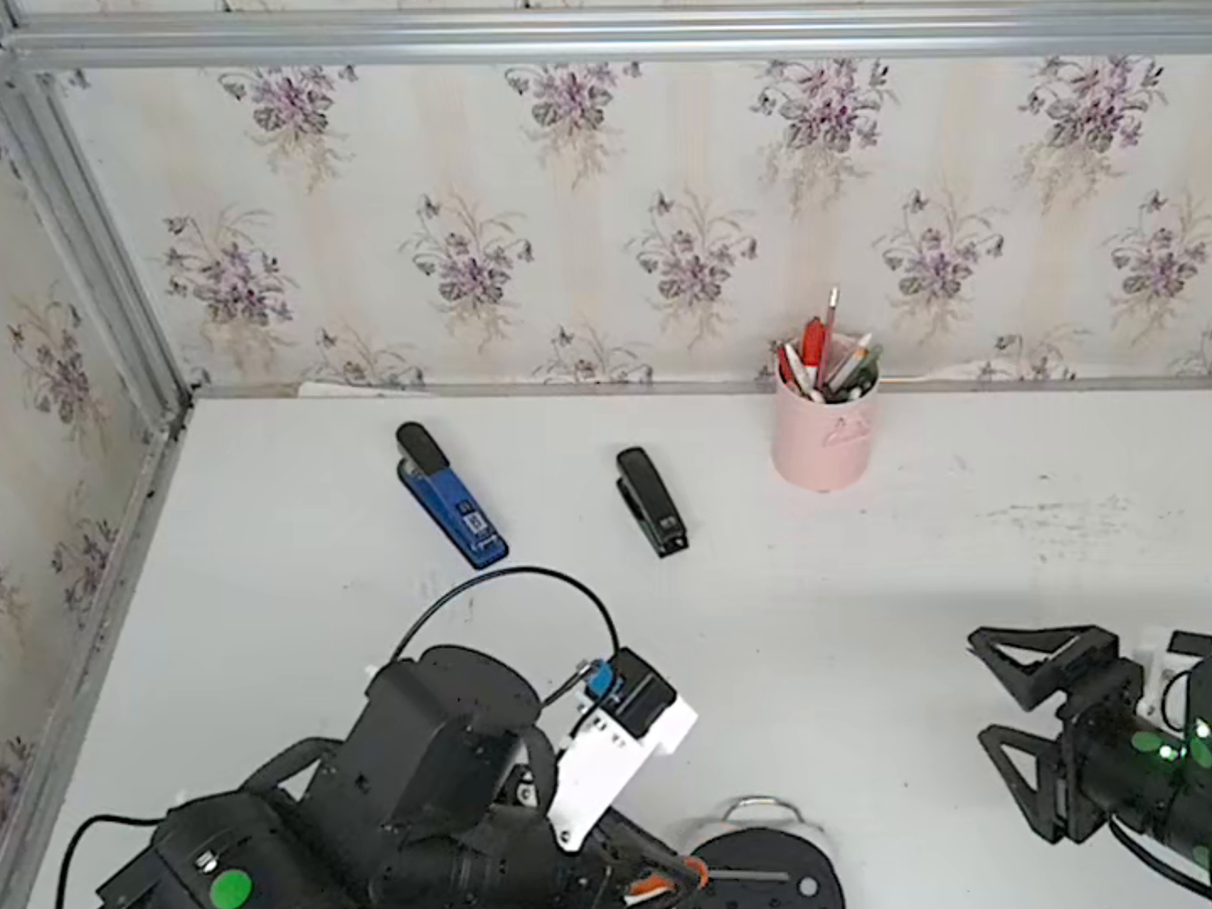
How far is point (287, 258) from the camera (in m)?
1.145
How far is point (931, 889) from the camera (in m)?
0.911
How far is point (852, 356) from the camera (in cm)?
110.3
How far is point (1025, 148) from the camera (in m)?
1.083
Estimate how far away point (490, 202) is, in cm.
111.3
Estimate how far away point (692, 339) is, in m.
1.229
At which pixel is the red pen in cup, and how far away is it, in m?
(815, 332), 1.091 m
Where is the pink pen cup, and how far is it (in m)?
(823, 421), 1.085 m
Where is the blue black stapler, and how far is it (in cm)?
(462, 517), 108.2 cm
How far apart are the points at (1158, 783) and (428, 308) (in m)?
0.811
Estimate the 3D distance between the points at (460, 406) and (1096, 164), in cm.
64.3
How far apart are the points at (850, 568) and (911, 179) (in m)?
0.353
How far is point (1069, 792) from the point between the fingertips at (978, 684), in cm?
10.1
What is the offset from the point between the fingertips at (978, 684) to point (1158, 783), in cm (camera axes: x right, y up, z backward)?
7.1, -3.6, 12.3
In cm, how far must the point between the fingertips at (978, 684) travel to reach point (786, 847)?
20.2
